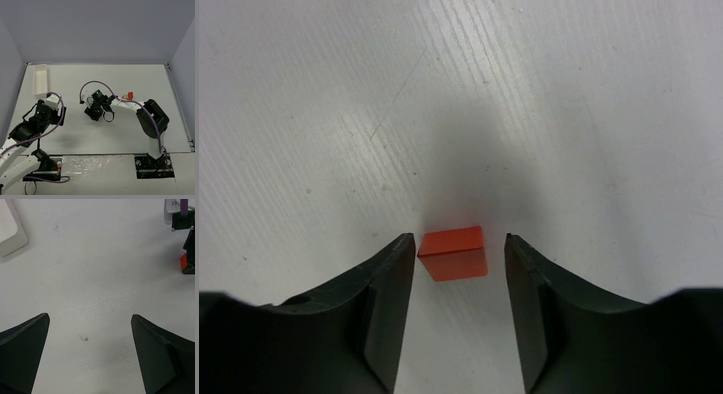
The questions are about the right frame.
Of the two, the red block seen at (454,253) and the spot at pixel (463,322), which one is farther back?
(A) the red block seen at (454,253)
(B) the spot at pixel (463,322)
(B)
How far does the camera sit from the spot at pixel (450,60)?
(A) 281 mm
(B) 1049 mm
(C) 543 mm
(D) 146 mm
(D)
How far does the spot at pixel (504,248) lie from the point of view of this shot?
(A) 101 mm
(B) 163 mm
(B)
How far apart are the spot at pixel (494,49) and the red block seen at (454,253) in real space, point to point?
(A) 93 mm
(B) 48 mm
(A)
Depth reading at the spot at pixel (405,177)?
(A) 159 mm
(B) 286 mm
(A)
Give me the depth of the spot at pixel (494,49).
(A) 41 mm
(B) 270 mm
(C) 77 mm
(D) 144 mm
(D)
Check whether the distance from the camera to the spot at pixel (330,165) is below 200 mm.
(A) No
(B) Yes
(B)
